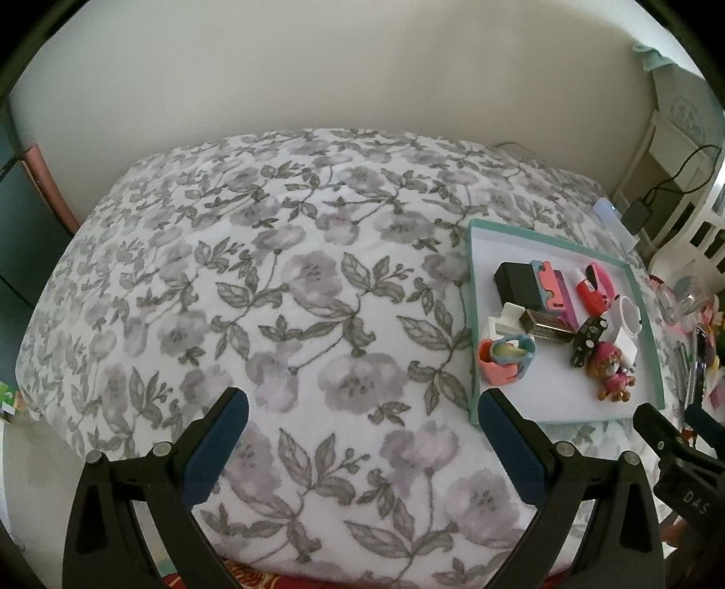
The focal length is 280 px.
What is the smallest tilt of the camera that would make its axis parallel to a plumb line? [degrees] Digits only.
33
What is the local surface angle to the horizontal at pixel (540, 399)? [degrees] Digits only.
1
